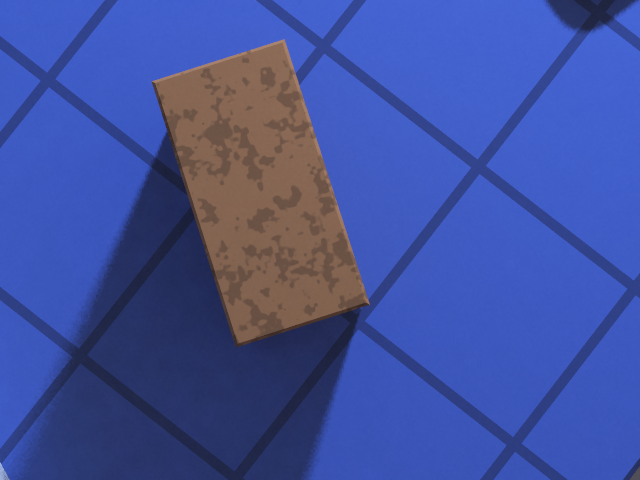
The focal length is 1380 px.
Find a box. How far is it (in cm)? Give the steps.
Pixel: (260, 193)
Edges: (217, 60), (302, 325)
Apparent span = sqrt((302 - 217)^2 + (325 - 60)^2) = 278 px
Real span: about 6.9 cm
Distance from the camera = focal length * real span / apparent span = 1380 * 6.9 / 278 = 34.3 cm
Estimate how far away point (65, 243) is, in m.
0.395
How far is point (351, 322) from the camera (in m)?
0.394
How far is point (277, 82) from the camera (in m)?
0.340
